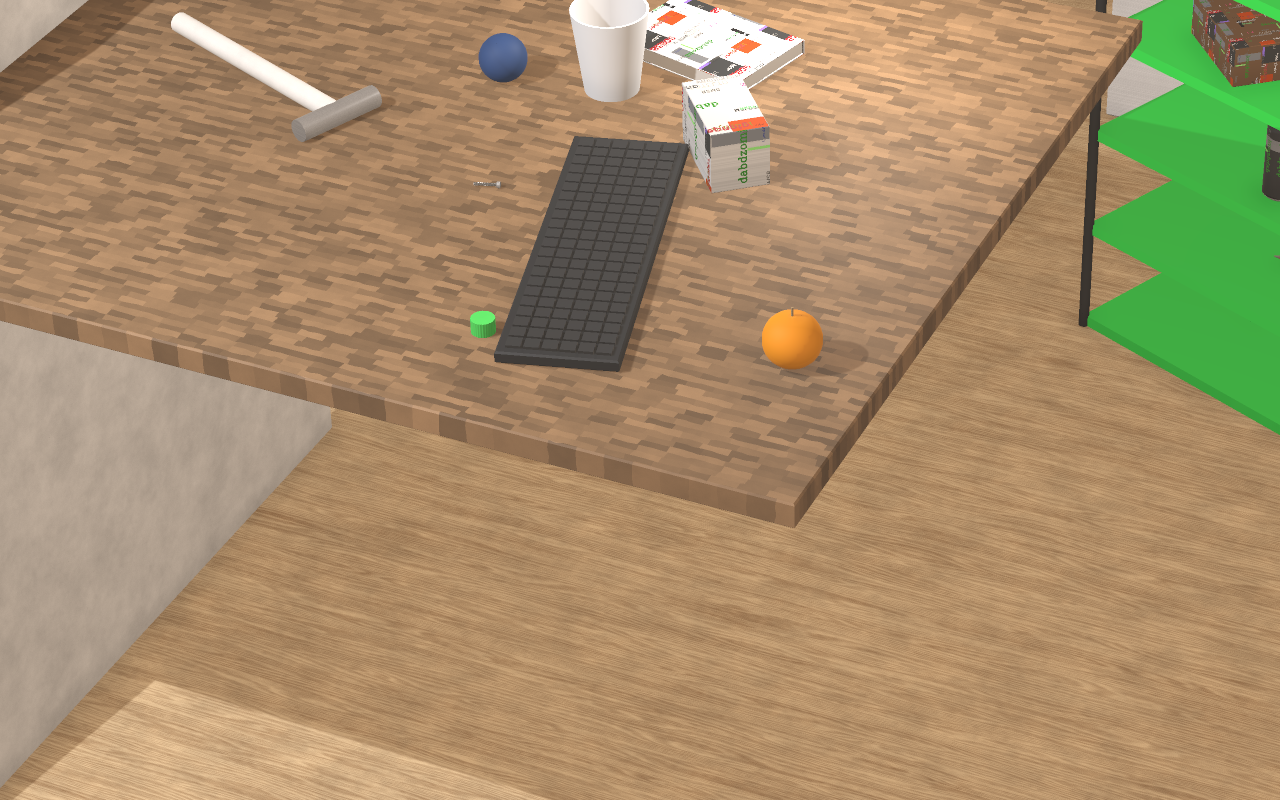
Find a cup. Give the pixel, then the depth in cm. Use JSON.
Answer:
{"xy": [610, 46], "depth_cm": 395.6}

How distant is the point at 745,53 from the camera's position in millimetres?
4056

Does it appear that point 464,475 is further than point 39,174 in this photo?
Yes

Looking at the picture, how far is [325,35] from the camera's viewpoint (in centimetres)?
415.6

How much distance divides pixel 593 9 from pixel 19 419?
0.906 m

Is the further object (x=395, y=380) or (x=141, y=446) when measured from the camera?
(x=141, y=446)

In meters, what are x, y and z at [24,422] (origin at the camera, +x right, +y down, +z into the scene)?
(-0.761, 0.028, 4.332)

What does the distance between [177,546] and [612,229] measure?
1235mm

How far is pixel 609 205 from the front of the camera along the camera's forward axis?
3.796m

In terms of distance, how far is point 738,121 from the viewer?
3.822 m

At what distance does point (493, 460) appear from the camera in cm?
503.4

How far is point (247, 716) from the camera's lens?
458.4cm

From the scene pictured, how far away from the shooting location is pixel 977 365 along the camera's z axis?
5.196m

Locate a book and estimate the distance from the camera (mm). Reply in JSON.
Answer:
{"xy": [715, 43], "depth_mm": 4077}

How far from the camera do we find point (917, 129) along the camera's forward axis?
3.942 meters

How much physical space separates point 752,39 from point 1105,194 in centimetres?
161.7

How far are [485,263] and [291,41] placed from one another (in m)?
0.552

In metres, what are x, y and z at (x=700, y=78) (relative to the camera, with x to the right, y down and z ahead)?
(0.070, -0.370, 4.037)

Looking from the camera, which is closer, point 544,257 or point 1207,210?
point 544,257
